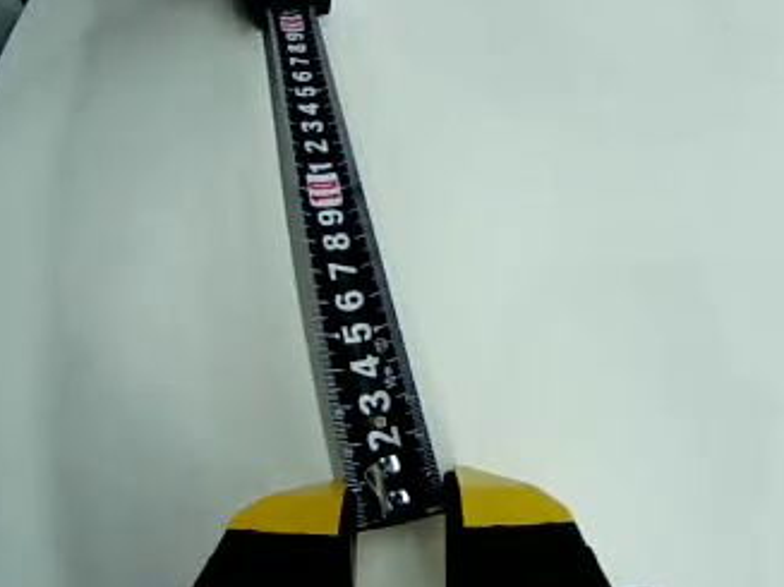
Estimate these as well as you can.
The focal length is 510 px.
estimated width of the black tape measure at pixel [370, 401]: 1.0 inches
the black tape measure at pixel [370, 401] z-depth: 4.9 inches
